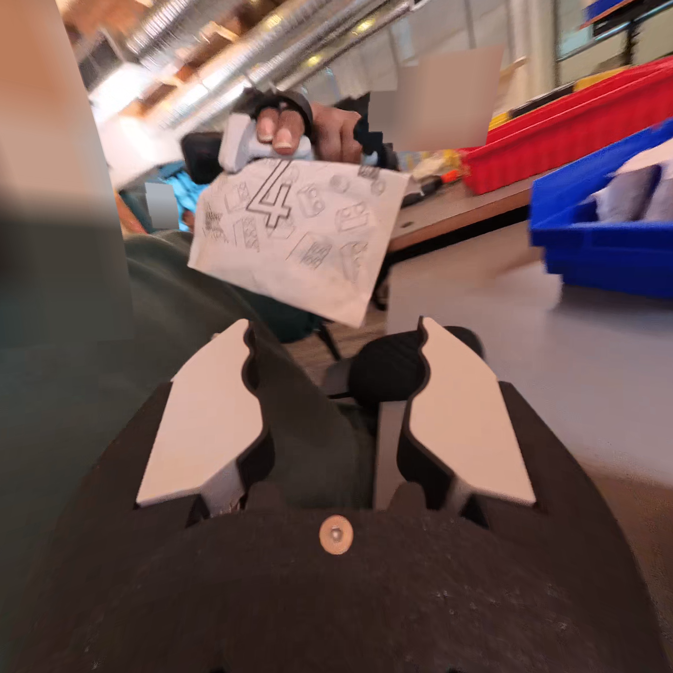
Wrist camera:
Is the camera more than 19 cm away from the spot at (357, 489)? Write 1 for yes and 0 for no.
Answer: 1
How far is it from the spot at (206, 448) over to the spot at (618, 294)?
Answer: 48.1 cm
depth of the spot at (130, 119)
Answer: 460.2 cm
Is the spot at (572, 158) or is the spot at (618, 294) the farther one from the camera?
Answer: the spot at (572, 158)
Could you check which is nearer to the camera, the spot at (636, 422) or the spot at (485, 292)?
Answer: the spot at (636, 422)
